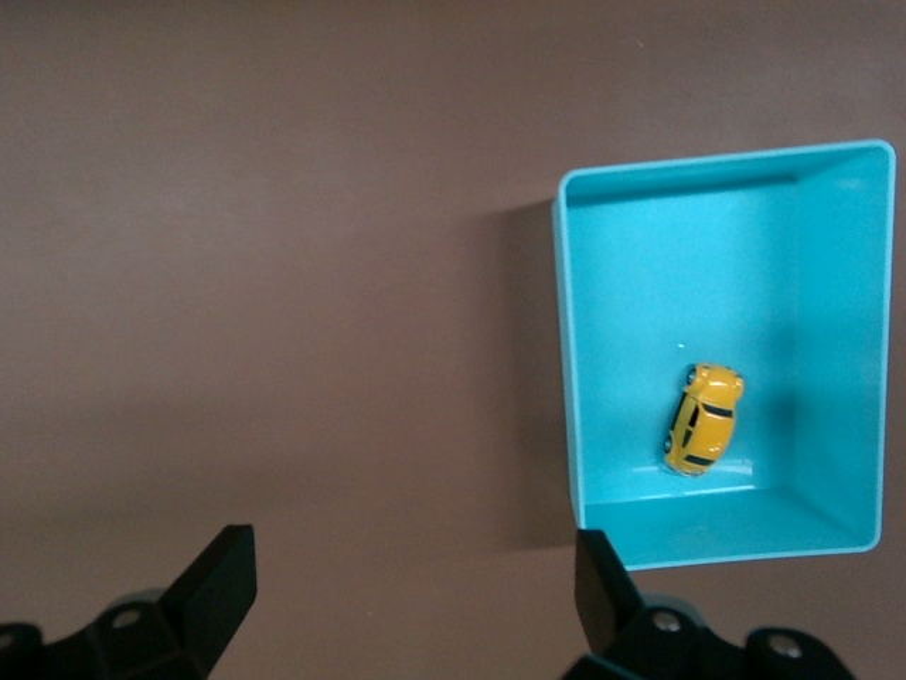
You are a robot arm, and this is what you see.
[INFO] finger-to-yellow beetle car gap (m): 0.417
